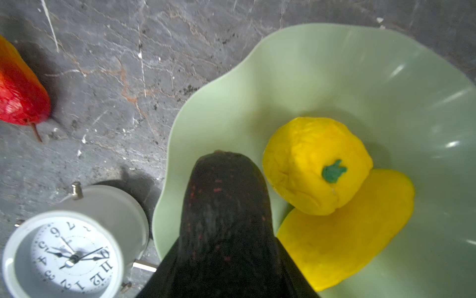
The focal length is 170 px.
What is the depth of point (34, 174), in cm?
16.6
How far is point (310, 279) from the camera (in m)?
0.12
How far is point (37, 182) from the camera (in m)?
0.17
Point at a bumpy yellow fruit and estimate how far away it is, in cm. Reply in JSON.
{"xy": [318, 164], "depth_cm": 10.9}
